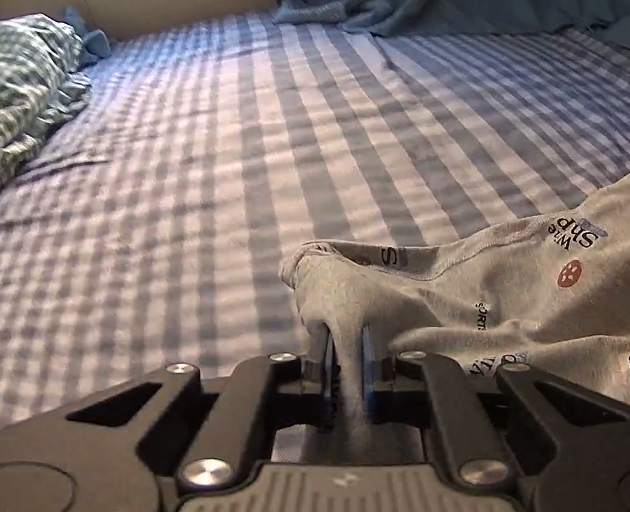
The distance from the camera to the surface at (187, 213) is 0.490 metres.
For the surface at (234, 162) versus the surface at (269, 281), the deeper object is the surface at (234, 162).
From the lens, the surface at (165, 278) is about 0.417 metres away.
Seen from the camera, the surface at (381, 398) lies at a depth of 0.102 metres.
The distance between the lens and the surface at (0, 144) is 0.576 metres.
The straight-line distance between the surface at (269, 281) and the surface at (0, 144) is 0.500 metres.
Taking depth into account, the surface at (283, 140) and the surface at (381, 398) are 0.514 metres apart.
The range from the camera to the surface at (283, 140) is 0.582 metres.
